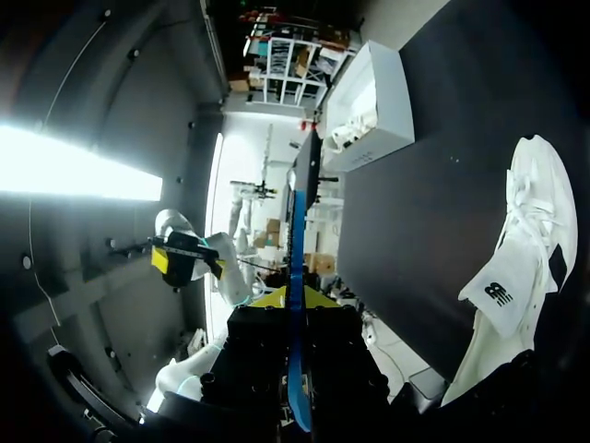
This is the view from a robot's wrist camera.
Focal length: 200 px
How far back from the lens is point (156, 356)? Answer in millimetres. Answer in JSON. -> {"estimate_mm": 2621}
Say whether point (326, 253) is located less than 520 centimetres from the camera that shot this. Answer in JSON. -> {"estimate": true}
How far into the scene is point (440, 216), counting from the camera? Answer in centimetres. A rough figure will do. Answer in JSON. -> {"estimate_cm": 27}
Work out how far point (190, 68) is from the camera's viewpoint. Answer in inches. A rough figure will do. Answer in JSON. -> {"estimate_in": 107}
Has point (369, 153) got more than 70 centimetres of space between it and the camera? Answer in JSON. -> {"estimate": false}
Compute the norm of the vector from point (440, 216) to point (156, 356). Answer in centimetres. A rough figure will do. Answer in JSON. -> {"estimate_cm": 511}
